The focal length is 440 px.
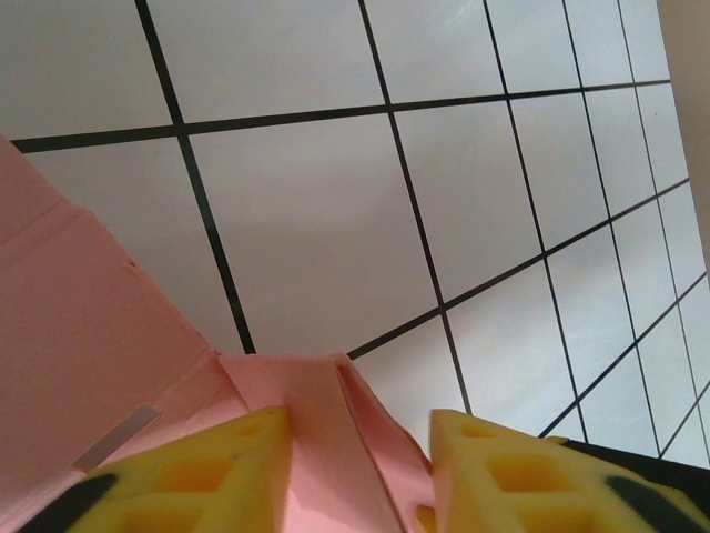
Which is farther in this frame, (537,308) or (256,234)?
(537,308)

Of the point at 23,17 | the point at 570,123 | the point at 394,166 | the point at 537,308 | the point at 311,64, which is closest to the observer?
the point at 23,17

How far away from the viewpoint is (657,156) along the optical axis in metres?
0.40

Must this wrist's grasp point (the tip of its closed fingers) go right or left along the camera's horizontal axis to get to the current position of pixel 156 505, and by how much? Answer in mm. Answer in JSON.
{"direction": "left", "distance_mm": 28}

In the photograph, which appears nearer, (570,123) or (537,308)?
(537,308)

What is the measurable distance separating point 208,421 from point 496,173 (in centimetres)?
20.0

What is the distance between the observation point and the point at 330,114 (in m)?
0.19

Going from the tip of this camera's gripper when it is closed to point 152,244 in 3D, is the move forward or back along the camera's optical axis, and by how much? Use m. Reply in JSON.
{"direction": "forward", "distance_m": 0.048}

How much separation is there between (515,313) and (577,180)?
122 millimetres

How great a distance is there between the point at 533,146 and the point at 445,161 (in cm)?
8.6

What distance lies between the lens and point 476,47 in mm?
251

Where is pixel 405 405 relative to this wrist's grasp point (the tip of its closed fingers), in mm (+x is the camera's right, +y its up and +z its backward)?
(23, -28, -106)

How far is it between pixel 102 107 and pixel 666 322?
444mm

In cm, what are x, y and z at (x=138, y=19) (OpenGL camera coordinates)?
(-7.1, 8.3, -14.4)

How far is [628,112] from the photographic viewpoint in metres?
0.37

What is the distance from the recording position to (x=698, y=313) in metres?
0.43

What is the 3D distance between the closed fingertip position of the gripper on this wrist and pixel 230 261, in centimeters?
8.6

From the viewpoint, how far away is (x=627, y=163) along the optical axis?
1.184 ft

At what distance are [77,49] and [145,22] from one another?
0.03 m

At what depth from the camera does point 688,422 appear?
15.67 inches

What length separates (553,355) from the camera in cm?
27.5

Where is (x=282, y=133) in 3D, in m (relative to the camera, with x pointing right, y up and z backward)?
(-0.028, 0.053, -0.173)

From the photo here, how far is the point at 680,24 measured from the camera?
46.0cm

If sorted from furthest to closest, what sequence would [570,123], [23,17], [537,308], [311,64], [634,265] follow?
[634,265] > [570,123] > [537,308] > [311,64] > [23,17]

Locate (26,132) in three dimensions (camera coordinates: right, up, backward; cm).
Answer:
(-9.3, 3.9, -12.4)

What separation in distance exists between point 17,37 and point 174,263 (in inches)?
3.04

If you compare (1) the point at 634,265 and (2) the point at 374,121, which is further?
(1) the point at 634,265
